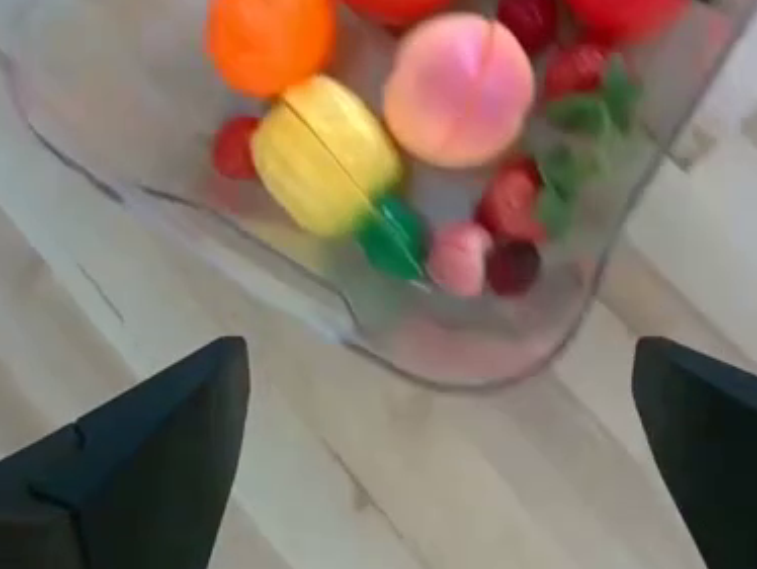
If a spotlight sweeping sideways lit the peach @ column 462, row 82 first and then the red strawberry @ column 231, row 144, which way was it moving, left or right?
left
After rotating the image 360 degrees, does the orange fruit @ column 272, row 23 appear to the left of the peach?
yes
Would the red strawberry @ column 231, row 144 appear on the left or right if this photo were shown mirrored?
right
